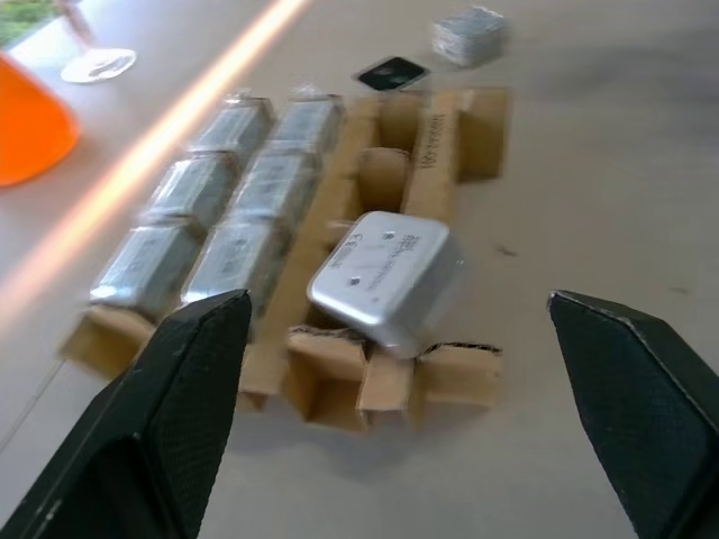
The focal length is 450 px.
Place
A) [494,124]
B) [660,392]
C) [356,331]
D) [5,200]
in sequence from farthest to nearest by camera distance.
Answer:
[5,200]
[494,124]
[356,331]
[660,392]

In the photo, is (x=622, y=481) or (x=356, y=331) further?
(x=356, y=331)

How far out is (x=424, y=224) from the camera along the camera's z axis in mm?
148

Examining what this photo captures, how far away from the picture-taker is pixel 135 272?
0.584 ft

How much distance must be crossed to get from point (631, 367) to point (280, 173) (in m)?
0.16

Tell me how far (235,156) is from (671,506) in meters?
0.20

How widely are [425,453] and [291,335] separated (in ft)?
0.20

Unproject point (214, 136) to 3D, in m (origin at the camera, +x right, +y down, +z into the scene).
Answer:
(-0.076, -0.070, 0.228)

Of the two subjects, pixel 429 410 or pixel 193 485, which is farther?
pixel 429 410

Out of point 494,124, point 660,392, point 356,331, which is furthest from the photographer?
point 494,124

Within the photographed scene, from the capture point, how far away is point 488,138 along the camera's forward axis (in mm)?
225

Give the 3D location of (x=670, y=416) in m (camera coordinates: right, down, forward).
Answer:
(0.045, 0.021, 0.063)

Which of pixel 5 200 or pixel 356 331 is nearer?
pixel 356 331

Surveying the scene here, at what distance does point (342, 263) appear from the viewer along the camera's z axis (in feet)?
0.49

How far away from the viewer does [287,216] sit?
183 mm

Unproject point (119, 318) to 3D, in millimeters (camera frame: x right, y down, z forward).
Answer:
(-94, 19, 172)

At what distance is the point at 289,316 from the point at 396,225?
51 mm

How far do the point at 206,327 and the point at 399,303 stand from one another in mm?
69

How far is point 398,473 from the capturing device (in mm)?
148

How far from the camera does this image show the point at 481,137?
0.23m

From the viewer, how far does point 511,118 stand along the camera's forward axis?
26.2 centimetres

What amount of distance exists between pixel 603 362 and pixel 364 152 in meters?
0.15

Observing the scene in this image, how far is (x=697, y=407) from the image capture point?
0.06m
